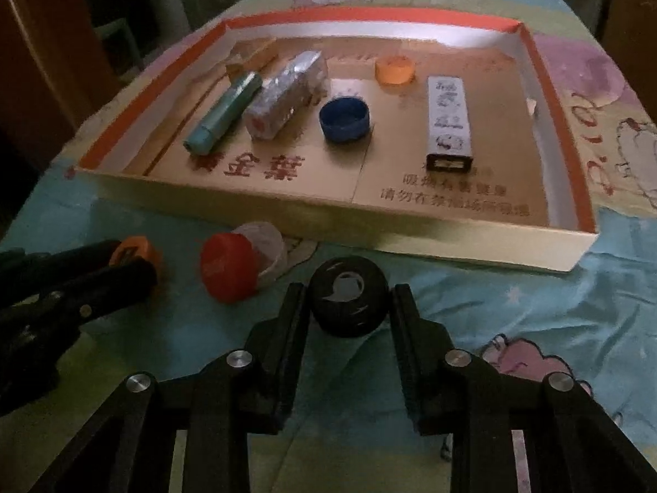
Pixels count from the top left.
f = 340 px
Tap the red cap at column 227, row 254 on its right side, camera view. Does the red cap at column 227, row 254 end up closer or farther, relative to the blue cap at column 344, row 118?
Farther.
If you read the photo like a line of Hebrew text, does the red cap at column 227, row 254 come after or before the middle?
After.
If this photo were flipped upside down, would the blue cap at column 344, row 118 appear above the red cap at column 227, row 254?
No.
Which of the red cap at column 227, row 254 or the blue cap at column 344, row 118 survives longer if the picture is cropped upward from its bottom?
The blue cap.
